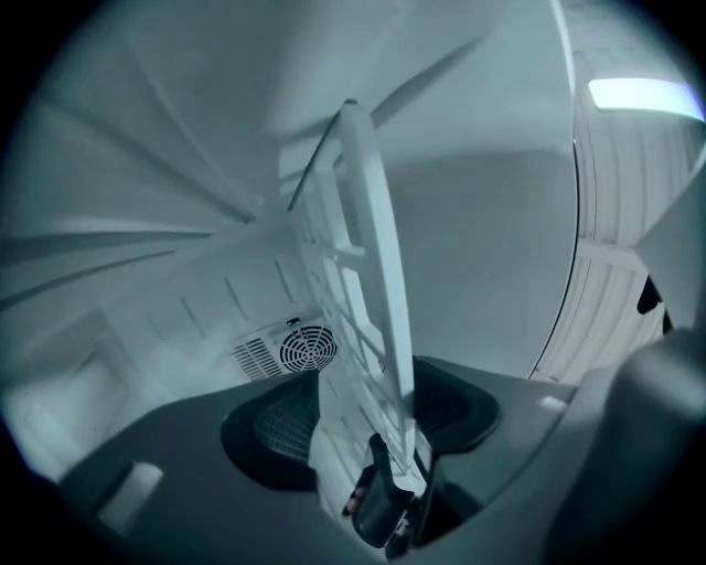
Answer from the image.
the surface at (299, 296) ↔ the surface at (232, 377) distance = 0.15 m
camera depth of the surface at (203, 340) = 0.16 m
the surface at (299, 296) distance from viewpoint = 0.19 m
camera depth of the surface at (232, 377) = 0.18 m
